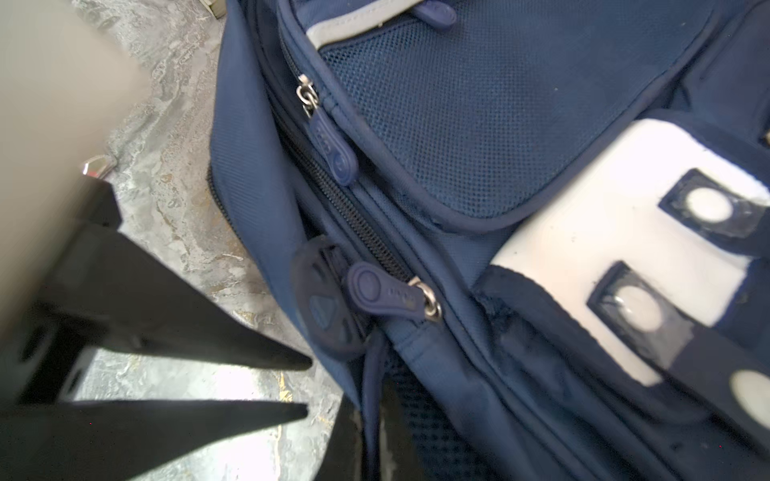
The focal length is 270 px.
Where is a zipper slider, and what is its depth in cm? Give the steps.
Location: (327, 139)
Endpoints: (297, 87), (353, 181)
Size in pixels = sqrt((353 - 297)**2 + (181 - 87)**2) = 109 px
True size ~ 4.1 cm
Distance = focal length * true size / size in pixels = 270 * 4.1 / 109 = 10.2 cm
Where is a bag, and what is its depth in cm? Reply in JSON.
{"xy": [410, 122], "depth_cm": 10.2}
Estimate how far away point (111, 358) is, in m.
0.173
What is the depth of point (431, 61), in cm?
11.2
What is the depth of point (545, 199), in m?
0.100
